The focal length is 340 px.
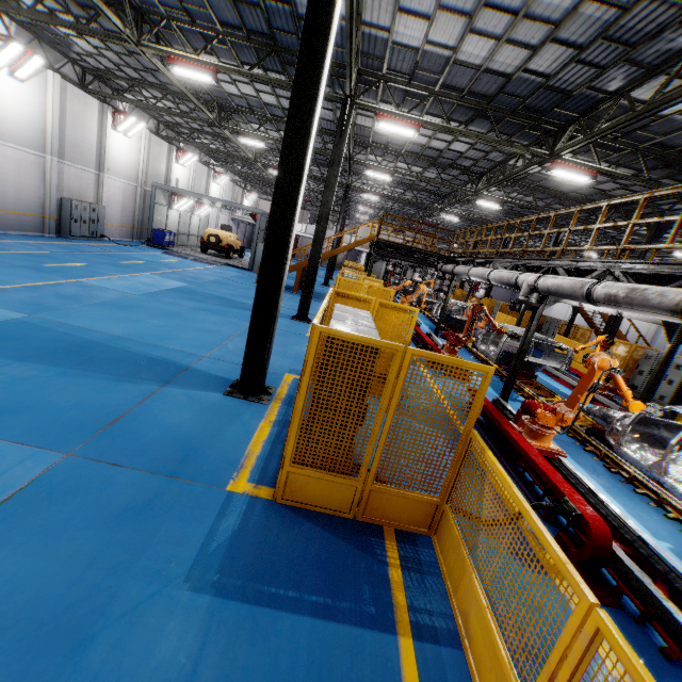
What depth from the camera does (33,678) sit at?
218cm

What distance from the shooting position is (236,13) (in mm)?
10414

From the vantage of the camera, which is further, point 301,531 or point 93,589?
point 301,531

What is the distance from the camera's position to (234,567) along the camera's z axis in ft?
10.5

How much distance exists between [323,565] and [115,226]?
91.5ft

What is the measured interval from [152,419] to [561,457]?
23.4 ft

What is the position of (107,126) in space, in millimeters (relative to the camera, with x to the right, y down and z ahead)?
(-14308, -13135, 20859)

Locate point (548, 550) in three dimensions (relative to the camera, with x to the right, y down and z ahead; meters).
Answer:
(1.42, 1.43, 2.33)

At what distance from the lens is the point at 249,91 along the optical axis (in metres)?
16.2

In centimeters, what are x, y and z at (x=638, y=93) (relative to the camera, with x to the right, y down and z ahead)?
(835, -694, 955)

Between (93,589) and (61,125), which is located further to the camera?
(61,125)

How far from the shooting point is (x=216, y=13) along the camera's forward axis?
10.8 m

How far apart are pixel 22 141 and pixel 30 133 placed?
61 centimetres

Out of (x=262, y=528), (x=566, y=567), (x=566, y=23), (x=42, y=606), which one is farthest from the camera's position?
(x=566, y=23)

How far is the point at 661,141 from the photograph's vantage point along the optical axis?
38.3 ft

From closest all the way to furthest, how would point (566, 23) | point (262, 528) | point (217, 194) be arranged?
point (262, 528) → point (566, 23) → point (217, 194)

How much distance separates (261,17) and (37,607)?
46.8 feet

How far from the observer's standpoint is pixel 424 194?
93.6ft

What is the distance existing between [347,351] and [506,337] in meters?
10.9

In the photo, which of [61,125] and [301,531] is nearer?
[301,531]

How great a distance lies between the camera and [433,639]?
3.02 metres

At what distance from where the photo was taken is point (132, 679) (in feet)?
7.52

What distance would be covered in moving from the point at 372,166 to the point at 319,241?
9.28 metres
